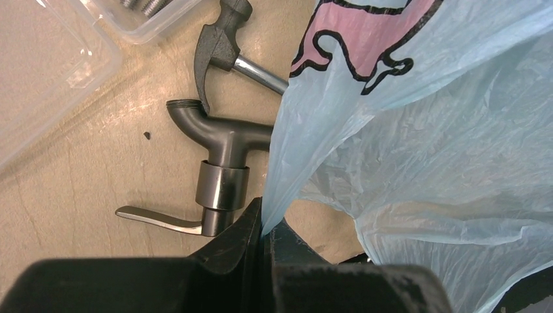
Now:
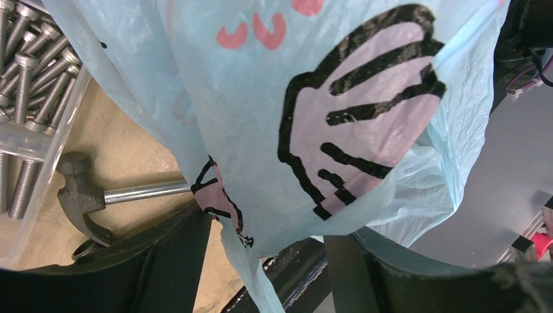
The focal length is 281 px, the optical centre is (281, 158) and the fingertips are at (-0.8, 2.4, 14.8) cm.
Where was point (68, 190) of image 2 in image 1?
[216, 25]
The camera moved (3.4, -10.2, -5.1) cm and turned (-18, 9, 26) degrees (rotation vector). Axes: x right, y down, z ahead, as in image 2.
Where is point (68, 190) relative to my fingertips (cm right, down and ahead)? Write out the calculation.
Same point in image 1: (216, 25)
Lens distortion: small
With the camera's turn undone = (216, 25) rotated by (18, -9, -26) degrees = (55, -48)
Disparity in y = -48 - 190 = -238 px
Pixels from centre = -48 - 158 = -206 px
Depth = (focal length · move down - pixels from centre · move ahead) / disparity = (281 · (-10.2) - (-206) · (-5.1)) / (-238) = (-2866.2 - 1050.6) / (-238) = -3916.8 / (-238) = 16.5 cm
Right of the camera ≈ -12.7 cm
Down from the camera ≈ 1.9 cm
Offset = (right, down, depth) - fingertips = (-12.7, 1.9, 16.5) - (-0.8, 2.4, 14.8) = (-11.9, -0.5, 1.7) cm
Would the fingertips close on that exact spot? no
